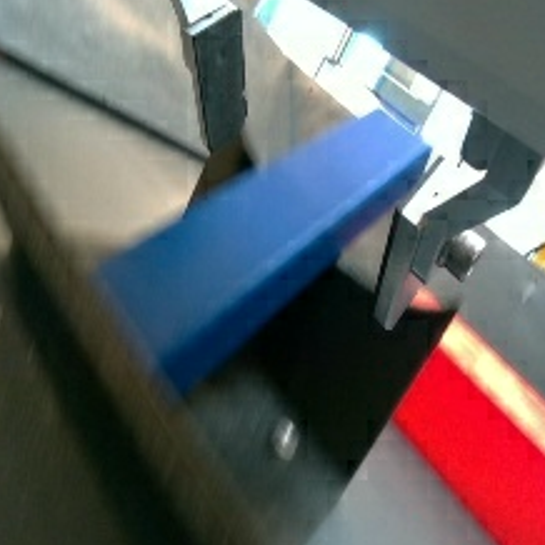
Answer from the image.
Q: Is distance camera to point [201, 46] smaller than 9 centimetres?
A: no
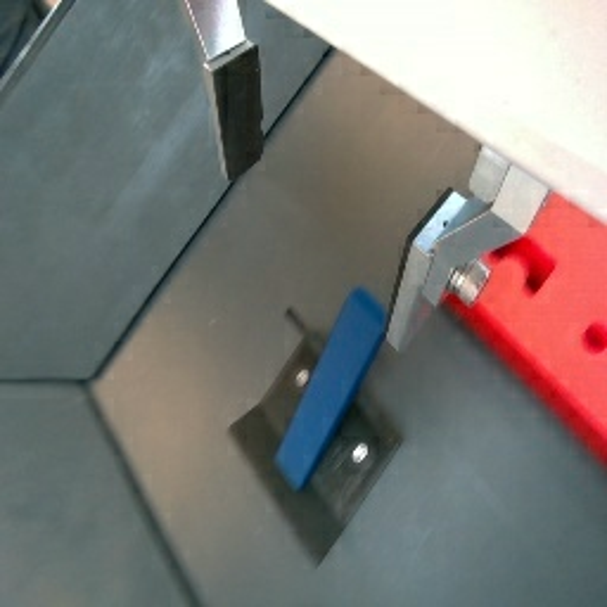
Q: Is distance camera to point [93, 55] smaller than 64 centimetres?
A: yes
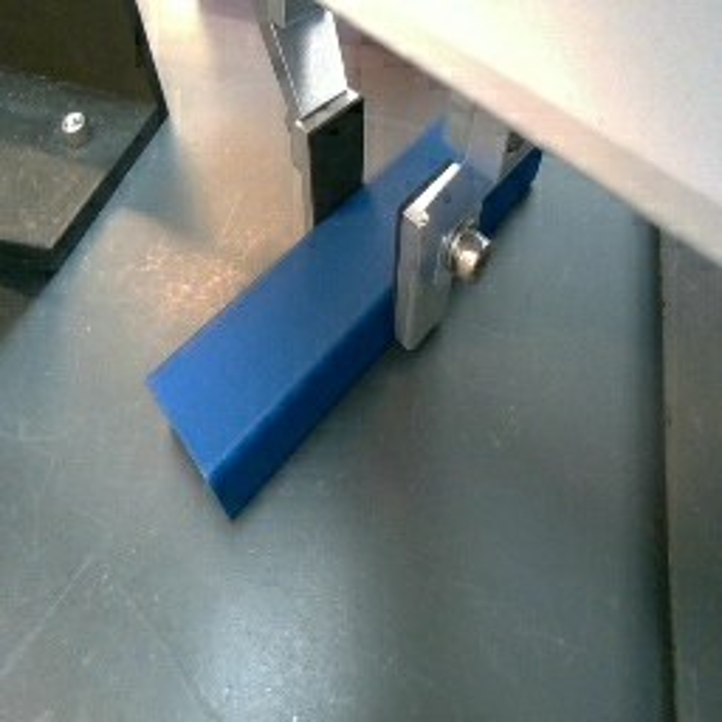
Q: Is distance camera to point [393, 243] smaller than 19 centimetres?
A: yes
